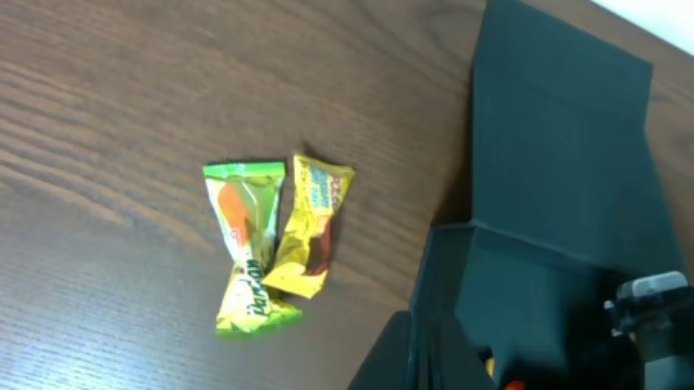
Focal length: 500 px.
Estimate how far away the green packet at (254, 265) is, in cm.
35.8
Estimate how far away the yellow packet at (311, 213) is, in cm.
35.8
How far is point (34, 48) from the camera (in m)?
0.347
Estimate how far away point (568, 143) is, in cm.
44.4
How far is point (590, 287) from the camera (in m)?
0.464
